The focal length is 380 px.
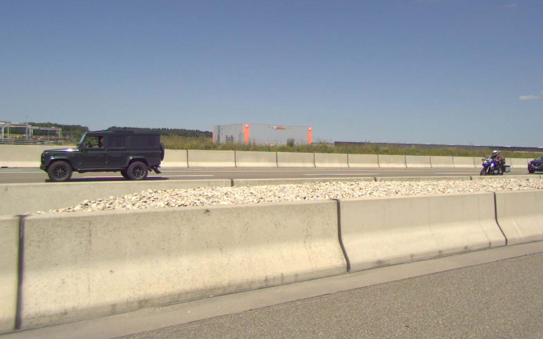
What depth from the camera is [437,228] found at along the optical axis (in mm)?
6048

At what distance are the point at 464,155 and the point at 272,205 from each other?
41.9 meters

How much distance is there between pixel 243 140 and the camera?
32252mm

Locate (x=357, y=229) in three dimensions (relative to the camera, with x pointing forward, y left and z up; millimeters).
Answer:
(5189, -1128, -758)

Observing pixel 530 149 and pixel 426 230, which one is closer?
pixel 426 230

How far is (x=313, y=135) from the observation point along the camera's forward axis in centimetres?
3613

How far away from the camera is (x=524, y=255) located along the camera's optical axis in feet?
19.0

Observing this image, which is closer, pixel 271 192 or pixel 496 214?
pixel 271 192

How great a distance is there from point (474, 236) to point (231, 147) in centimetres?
2521

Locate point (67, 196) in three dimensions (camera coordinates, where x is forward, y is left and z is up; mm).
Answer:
(5452, 2950, -379)

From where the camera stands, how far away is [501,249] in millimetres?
6222

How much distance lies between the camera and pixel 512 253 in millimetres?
5940

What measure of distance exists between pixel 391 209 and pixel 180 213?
3106mm

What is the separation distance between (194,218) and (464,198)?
463cm

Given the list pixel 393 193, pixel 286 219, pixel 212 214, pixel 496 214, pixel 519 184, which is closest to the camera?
pixel 212 214

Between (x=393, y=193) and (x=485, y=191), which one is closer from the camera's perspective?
(x=393, y=193)

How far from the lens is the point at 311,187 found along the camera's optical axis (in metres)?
6.62

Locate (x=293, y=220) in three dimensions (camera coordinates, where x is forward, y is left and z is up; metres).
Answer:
(4.66, -0.26, -0.59)

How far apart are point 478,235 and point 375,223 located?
86.5 inches

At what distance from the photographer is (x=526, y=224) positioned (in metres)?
7.28

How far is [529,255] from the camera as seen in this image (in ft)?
18.9

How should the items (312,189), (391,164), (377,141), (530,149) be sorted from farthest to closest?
1. (530,149)
2. (377,141)
3. (391,164)
4. (312,189)

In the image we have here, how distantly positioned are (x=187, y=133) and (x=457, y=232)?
40.6 feet
